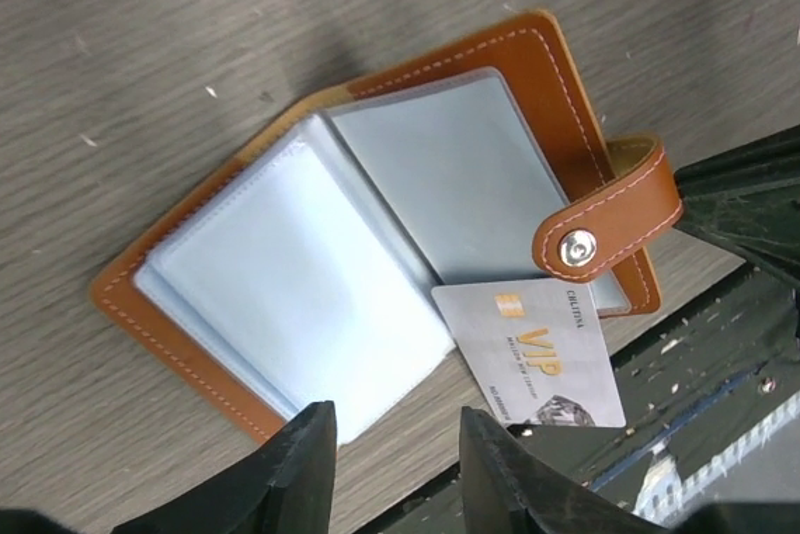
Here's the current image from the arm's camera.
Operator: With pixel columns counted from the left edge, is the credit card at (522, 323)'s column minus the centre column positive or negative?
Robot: positive
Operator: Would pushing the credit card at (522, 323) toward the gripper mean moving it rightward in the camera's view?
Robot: no
